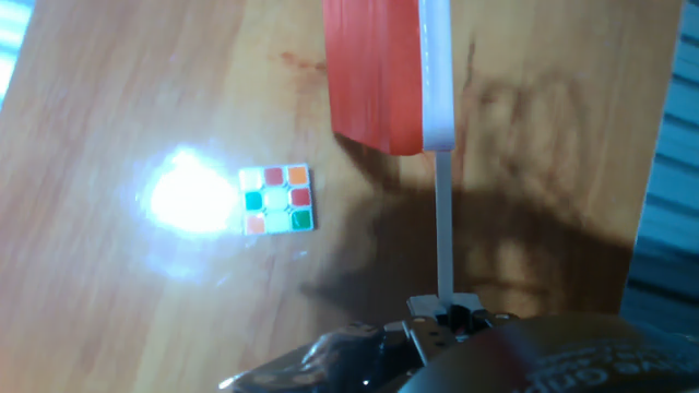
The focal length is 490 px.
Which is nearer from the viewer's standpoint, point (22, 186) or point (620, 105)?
point (22, 186)

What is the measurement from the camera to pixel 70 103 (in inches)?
16.42

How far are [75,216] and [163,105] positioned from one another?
4.65 inches

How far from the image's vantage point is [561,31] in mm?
512

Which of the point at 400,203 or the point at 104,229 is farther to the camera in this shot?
the point at 400,203

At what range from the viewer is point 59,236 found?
0.412m

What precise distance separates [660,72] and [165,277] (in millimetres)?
542

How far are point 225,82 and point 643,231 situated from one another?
450mm

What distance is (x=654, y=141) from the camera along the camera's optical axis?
529 millimetres

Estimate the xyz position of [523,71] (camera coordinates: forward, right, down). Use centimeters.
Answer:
(50.1, 16.9, -13.0)

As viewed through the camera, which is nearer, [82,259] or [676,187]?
[82,259]

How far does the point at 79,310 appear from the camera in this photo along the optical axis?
413 millimetres

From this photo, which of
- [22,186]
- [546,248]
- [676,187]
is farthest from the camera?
[676,187]

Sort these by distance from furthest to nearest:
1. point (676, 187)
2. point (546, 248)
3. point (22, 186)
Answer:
point (676, 187) > point (546, 248) > point (22, 186)

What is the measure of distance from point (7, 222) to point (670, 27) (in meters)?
0.672

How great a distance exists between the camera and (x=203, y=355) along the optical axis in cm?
43.1

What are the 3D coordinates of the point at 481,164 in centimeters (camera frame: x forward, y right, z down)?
(48.9, 12.3, -3.5)

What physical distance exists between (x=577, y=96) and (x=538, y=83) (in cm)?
4.5

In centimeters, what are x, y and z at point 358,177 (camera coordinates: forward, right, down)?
(46.4, 0.2, -2.1)

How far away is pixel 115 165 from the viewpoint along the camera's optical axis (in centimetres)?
42.2

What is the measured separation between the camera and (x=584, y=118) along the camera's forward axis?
513 mm

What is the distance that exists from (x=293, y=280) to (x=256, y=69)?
19.4 centimetres

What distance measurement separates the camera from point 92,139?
41.9 centimetres
